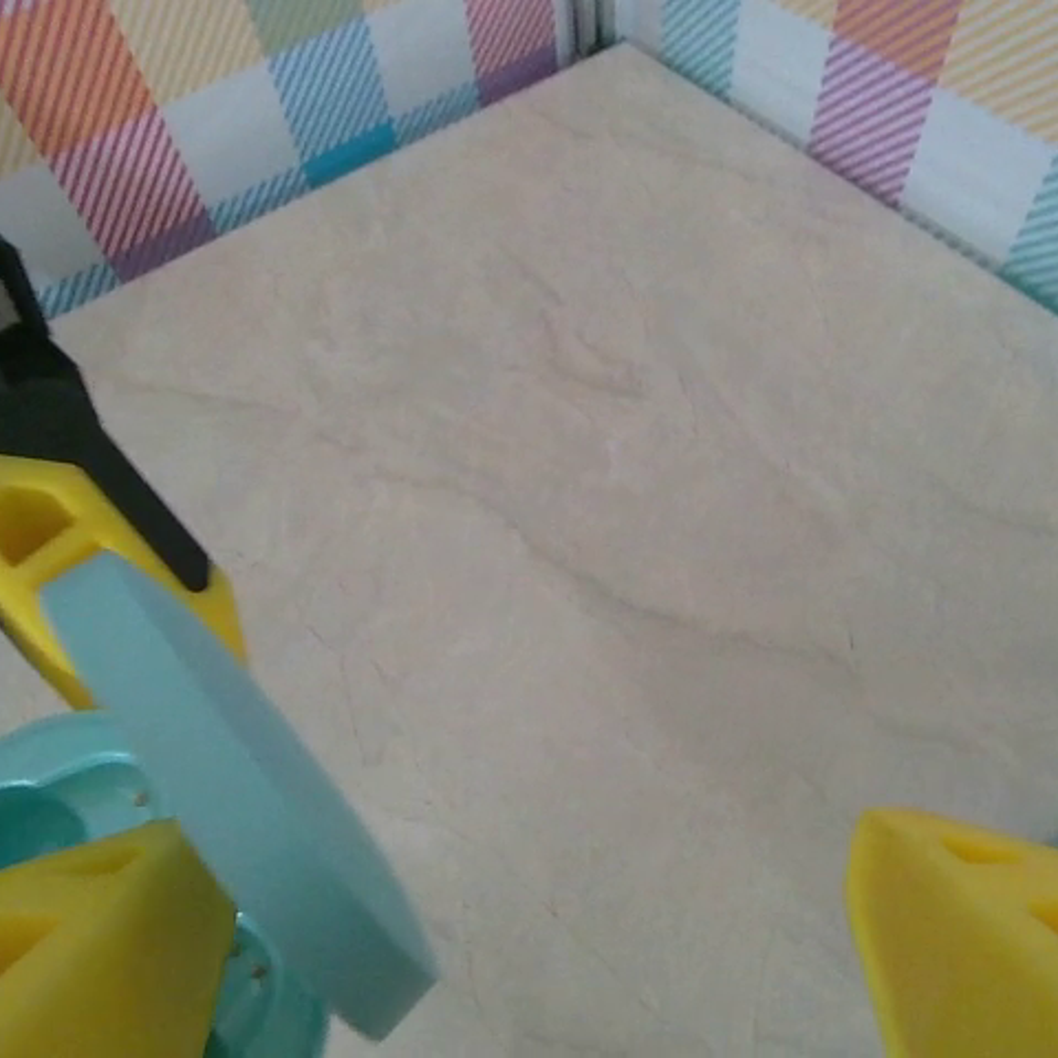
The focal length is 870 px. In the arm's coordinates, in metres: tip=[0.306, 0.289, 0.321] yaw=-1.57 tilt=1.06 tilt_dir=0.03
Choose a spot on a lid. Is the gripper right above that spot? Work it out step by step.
Lid: at (261, 814)
Going straight down, the gripper lands at: (580, 1048)
Gap right in the image ≈ -0.022 m
Gap up in the image ≈ -0.002 m
Image right, in the arm's axes = (cos(yaw), sin(yaw)) = (cos(-1.57), sin(-1.57)) = (0.001, -1.000)
Image up, in the arm's axes = (-sin(yaw), cos(yaw)) = (1.000, 0.001)
Move = gap right * image right + gap up * image up = -0.022 * (0.001, -1.000) + (-0.002) * (1.000, 0.001) = (-0.002, 0.022) m
Target = tip + move = (0.306, 0.289) + (-0.002, 0.022) = (0.304, 0.311) m
Length of the move = sqrt((-0.002)^2 + 0.022^2) = 0.022 m
Lined up (within 0.02 m)? 0.022 >= 0.02, so no
